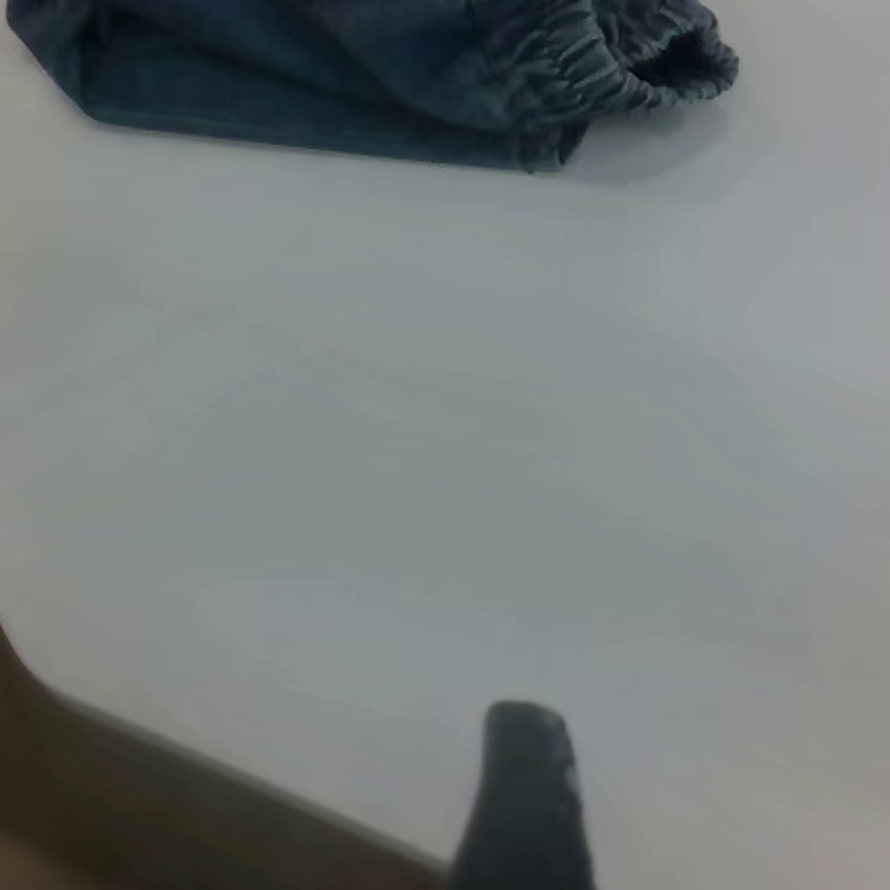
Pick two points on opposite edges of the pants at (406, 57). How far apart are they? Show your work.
True span ≈ 28.9 cm
Endpoints: (34, 57), (735, 57)
Apparent span = 735 - 34 = 701 px
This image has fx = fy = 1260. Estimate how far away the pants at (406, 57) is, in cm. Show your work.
Distance = focal length * true span / apparent span = 1260 * 28.9 / 701 = 51.9 cm
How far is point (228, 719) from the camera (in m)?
0.41
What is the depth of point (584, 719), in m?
0.40
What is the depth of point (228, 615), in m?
0.43
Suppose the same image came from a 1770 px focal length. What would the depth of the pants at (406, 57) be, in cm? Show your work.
Distance = focal length * true span / apparent span = 1770 * 28.9 / 701 = 73.0 cm
